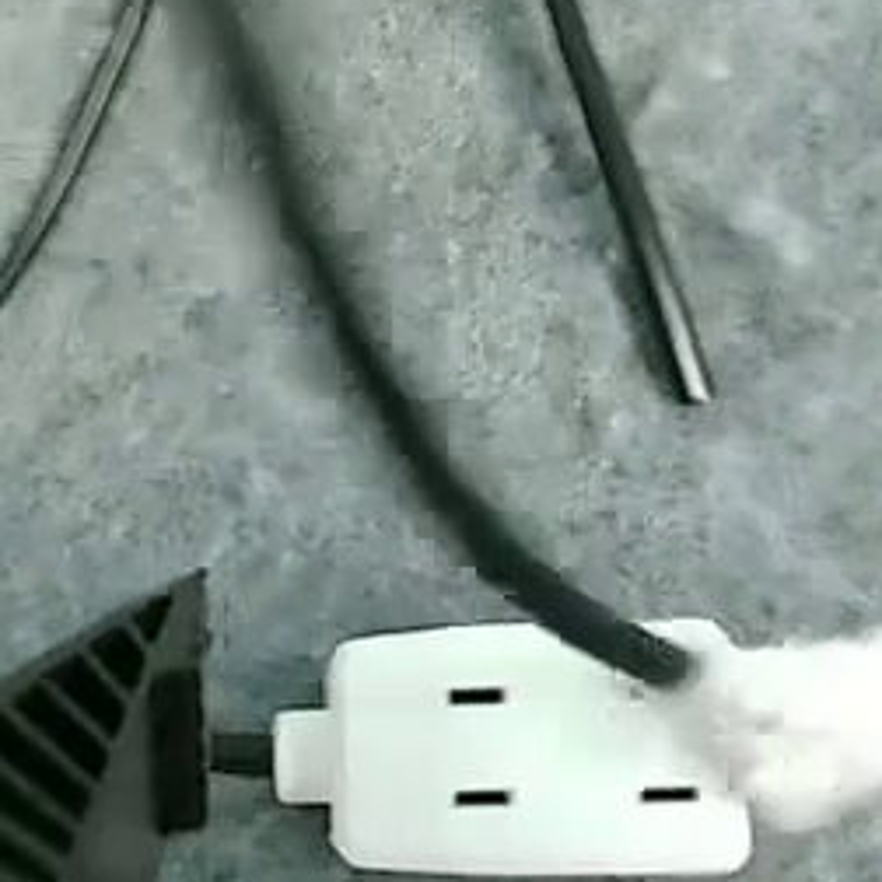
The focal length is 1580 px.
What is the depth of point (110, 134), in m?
0.237
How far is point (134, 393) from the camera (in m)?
0.227
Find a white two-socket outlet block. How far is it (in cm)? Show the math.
Location: (470, 750)
Opposite edges: (274, 750), (698, 750)
Size in the image = 698 - 274 = 424 px
Actual size ≈ 5.2 cm
Distance = focal length * actual size / size in the image = 1580 * 5.2 / 424 = 19.4 cm
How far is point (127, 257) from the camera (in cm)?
23.2
